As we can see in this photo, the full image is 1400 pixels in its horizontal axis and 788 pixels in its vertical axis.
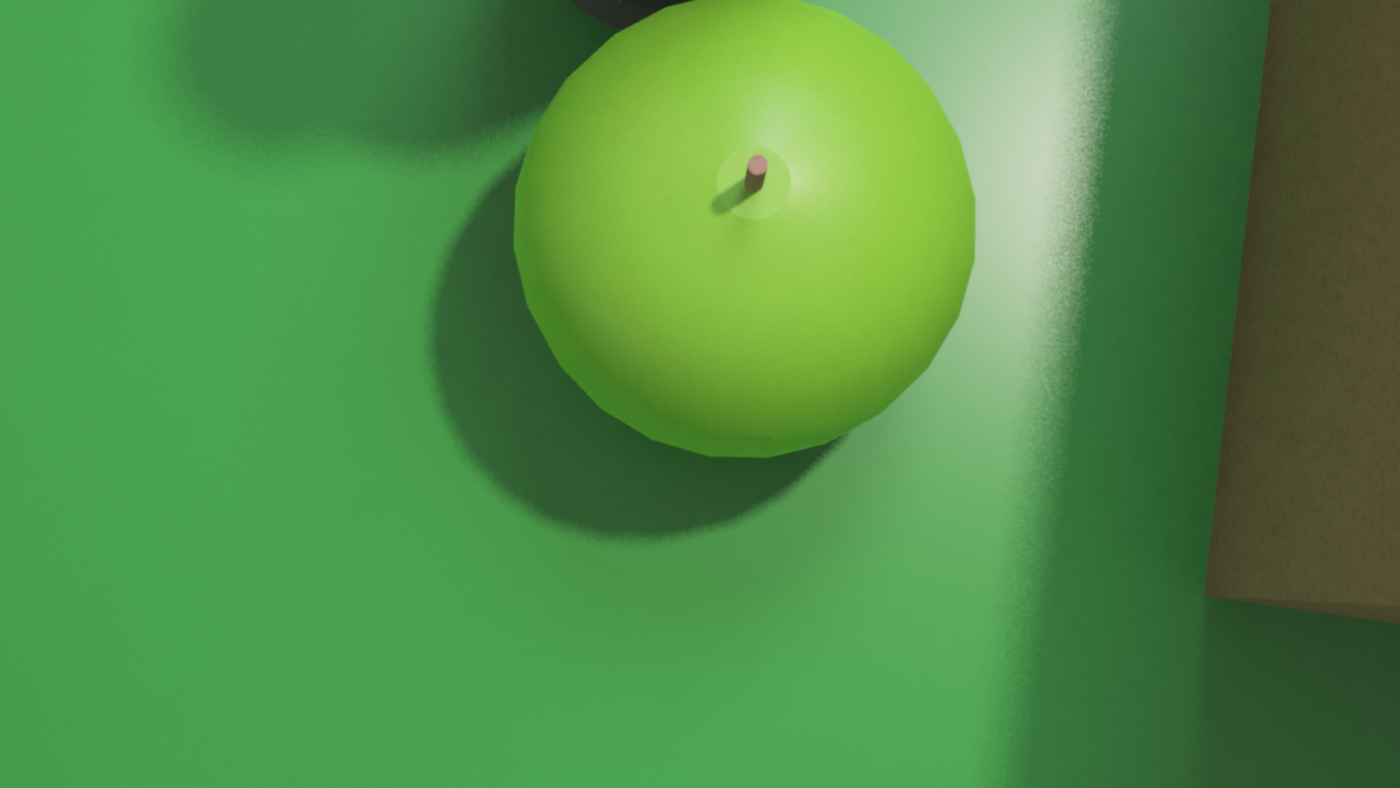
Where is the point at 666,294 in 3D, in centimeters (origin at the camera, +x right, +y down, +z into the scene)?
(-0.4, -1.3, 22.7)

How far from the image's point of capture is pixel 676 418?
0.24m

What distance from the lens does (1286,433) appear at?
0.830 feet

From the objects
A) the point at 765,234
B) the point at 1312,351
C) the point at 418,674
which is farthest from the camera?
the point at 418,674

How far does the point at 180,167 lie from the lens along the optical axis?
285 mm

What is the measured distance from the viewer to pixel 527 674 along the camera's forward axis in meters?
0.28

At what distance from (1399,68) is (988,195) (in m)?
0.07

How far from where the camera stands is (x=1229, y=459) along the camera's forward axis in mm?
278

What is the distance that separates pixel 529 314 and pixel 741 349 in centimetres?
6.5

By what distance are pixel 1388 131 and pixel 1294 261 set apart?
0.03 m

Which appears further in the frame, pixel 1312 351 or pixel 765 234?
pixel 1312 351

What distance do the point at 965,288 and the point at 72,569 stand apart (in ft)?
0.48

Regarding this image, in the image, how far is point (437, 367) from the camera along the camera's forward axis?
0.28 metres

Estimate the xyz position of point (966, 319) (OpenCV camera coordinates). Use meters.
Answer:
(0.043, -0.012, 0.285)

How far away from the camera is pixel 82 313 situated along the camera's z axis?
0.28 meters

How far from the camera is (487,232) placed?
0.28 m

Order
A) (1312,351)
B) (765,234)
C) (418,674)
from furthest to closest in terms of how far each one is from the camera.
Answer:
(418,674) > (1312,351) > (765,234)

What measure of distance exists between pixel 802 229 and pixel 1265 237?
91 mm

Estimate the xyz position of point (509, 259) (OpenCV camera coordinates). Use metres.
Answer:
(-0.031, -0.022, 0.285)

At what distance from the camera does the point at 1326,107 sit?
0.839 feet

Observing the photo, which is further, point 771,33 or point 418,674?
point 418,674

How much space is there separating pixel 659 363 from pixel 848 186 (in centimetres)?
3.4
